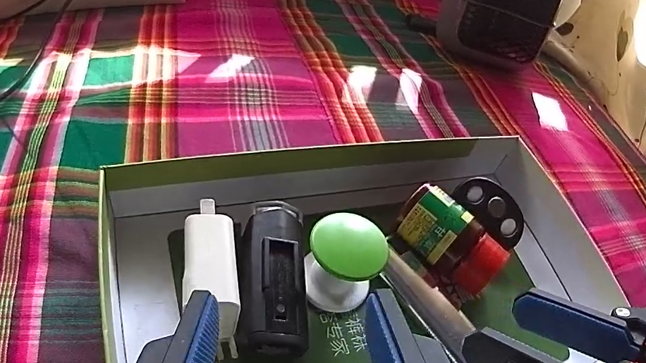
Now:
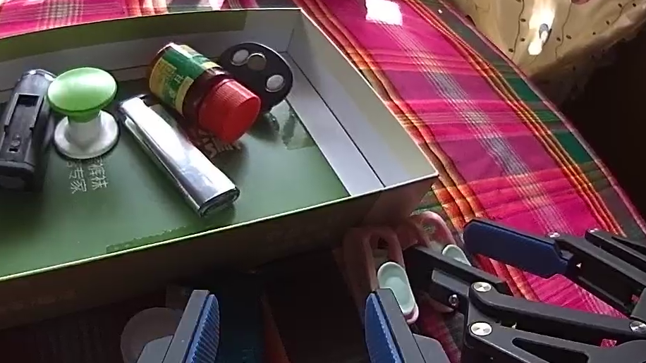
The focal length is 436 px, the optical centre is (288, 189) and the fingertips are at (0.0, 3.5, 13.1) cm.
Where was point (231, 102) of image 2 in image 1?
[494, 263]
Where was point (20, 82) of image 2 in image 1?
[257, 216]
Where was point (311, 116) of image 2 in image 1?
[525, 253]
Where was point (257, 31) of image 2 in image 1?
[477, 157]
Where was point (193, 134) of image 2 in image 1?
[438, 282]
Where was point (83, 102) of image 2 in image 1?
[362, 267]
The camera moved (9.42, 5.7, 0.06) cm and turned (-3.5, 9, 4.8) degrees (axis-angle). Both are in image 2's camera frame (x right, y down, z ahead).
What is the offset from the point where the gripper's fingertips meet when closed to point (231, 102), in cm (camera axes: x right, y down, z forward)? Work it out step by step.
Same point in image 1: (494, 263)
Lens distortion: too large to triangulate
Estimated depth ≈ 20.0 cm
Right of the camera = (x - centre x) × depth / focal length = (231 - 288) × 20.0 / 436 = -2.6 cm
Down from the camera = (y - centre y) × depth / focal length = (102 - 189) × 20.0 / 436 = -4.0 cm
Offset = (right, down, depth) - fingertips = (-2.6, -4.0, 20.0) - (0.0, 3.5, 13.1) = (-2.6, -7.5, 6.9) cm
Between the fingers? no
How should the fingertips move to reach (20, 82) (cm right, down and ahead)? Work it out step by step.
Same point in image 1: (257, 216)
Lens distortion: too large to triangulate
Estimated depth ≈ 18.3 cm
Right of the camera ≈ -13.4 cm
Down from the camera ≈ -5.4 cm
Offset = (right, down, depth) - fingertips = (-13.4, -5.4, 18.3) - (0.0, 3.5, 13.1) = (-13.4, -8.9, 5.2) cm
Between the fingers? no
